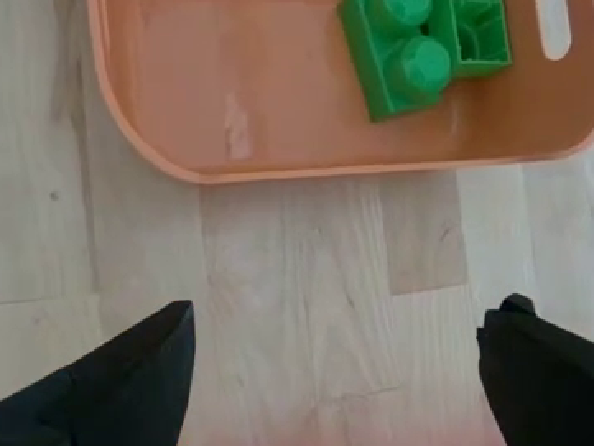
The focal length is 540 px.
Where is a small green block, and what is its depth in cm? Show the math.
Location: (400, 60)
Edges: (353, 57), (424, 35)
Apparent size = sqrt((424 - 353)^2 + (57 - 35)^2) = 74 px
Actual size ≈ 3.6 cm
Distance = focal length * actual size / apparent size = 540 * 3.6 / 74 = 26.3 cm
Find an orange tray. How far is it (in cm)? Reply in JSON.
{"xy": [229, 81], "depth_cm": 24.8}
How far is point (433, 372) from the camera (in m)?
0.272
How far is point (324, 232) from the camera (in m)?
0.259
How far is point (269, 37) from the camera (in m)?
0.256
